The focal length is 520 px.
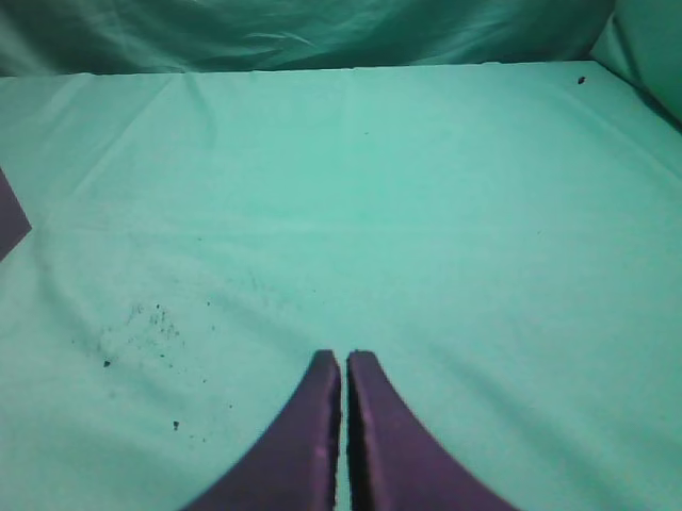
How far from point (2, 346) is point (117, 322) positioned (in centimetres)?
6.5

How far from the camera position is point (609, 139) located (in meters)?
0.459

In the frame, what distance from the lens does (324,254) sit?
359 mm

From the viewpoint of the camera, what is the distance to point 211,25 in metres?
0.625

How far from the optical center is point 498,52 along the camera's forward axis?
622 mm

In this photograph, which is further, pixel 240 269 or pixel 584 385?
pixel 240 269

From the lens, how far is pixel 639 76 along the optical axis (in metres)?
0.527

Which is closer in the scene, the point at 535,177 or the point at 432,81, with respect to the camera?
the point at 535,177

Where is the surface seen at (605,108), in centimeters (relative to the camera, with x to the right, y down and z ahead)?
(25.3, -12.4, 50.8)

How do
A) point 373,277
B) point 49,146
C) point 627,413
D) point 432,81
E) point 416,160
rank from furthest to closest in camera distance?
1. point 432,81
2. point 49,146
3. point 416,160
4. point 373,277
5. point 627,413

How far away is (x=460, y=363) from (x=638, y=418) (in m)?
0.084

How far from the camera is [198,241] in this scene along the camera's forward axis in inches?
15.02

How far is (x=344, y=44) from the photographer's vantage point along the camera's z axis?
0.629 metres

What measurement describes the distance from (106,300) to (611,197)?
36.2cm

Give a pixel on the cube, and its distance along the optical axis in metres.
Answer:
(11,219), 0.390 metres

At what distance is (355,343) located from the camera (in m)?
0.295

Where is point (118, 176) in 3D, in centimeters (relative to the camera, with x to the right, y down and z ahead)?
(-20.0, -5.4, 46.8)

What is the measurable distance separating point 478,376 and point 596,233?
6.05 inches
